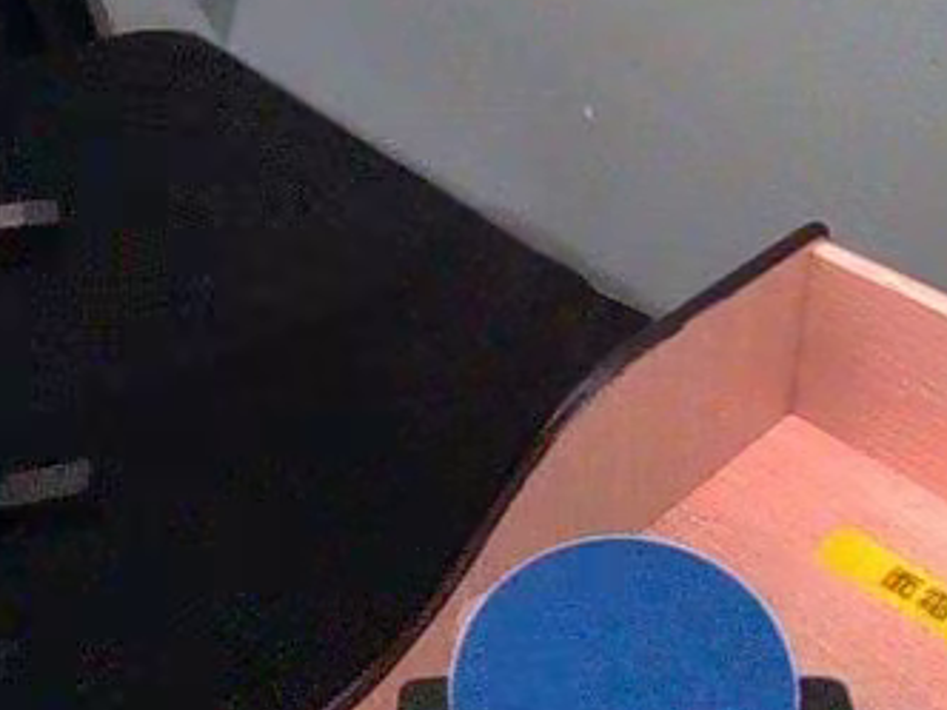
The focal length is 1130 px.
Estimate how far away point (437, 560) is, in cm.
37.6
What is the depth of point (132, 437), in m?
0.429
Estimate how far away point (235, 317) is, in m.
0.485
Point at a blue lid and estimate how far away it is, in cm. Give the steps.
Pixel: (626, 691)
Endpoints: (452, 698), (797, 698)
Size in pixels = 797 - 452 = 345 px
Actual size ≈ 4.4 cm
Distance from the camera = focal length * actual size / size in pixels = 1130 * 4.4 / 345 = 14.4 cm
